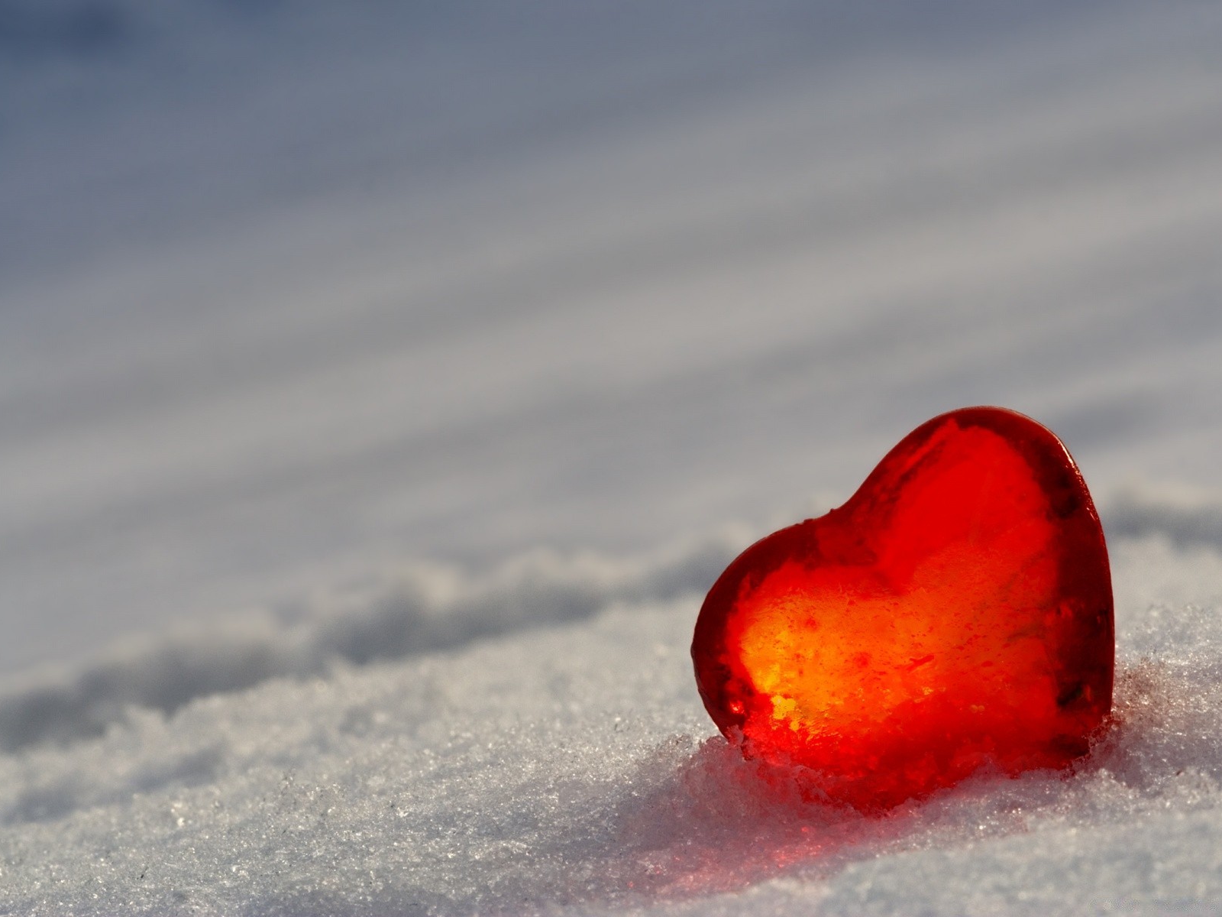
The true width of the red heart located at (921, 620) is 3.0cm.
